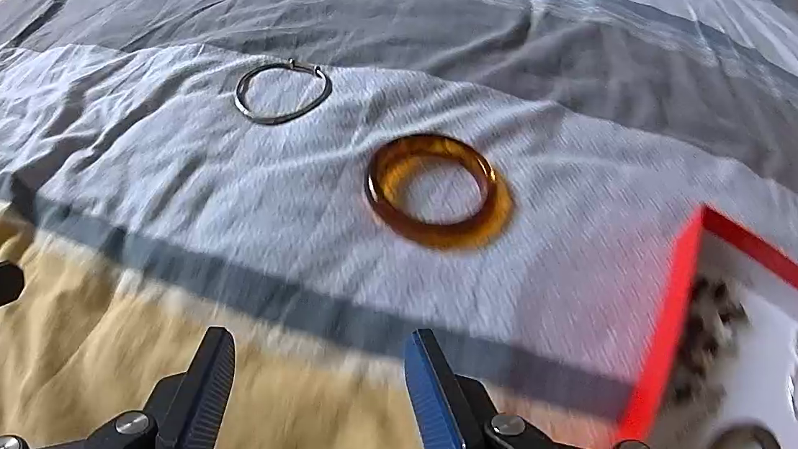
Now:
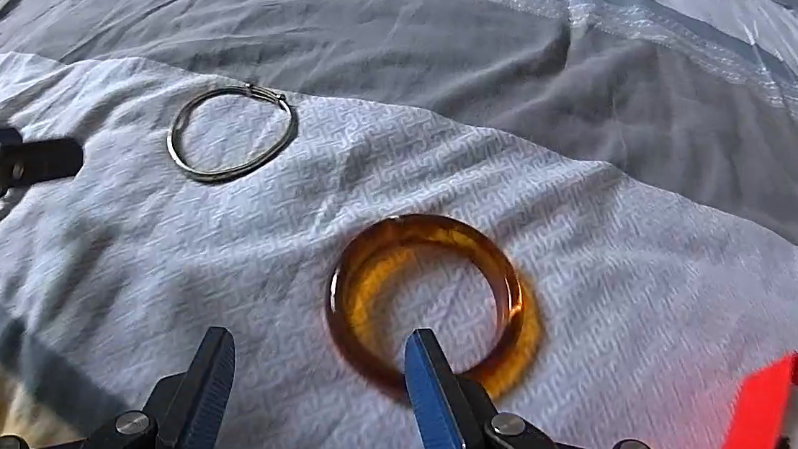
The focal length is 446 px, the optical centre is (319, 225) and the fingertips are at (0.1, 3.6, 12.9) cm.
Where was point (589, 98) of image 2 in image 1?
[542, 63]
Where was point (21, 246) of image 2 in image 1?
[118, 176]
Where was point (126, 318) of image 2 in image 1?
[221, 207]
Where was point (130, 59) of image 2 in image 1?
[191, 45]
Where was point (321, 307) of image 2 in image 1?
[361, 191]
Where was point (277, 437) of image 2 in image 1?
[339, 269]
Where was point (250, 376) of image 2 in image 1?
[317, 235]
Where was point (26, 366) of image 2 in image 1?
[130, 256]
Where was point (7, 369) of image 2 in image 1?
[112, 261]
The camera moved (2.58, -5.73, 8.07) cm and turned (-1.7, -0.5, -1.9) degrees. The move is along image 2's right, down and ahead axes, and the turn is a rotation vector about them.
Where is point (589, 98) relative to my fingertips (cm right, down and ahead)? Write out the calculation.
Same point in image 1: (542, 63)
Lens distortion: too large to triangulate
Estimated depth ≈ 21.6 cm
Right of the camera ≈ 15.6 cm
Down from the camera ≈ -7.3 cm
From the fingertips = (right, down, depth) - fingertips = (15.6, -7.3, 21.6) - (0.1, 3.6, 12.9) = (15.5, -10.9, 8.7) cm
If I closed now, would that point be between the fingertips? no
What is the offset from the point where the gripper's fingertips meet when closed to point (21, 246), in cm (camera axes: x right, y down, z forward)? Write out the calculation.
Same point in image 1: (118, 176)
Lens distortion: too large to triangulate
Estimated depth ≈ 20.0 cm
Right of the camera ≈ -16.0 cm
Down from the camera ≈ 1.1 cm
From the fingertips = (right, down, depth) - fingertips = (-16.0, 1.1, 20.0) - (0.1, 3.6, 12.9) = (-16.1, -2.5, 7.1) cm
If I closed now, would that point be between the fingertips? no
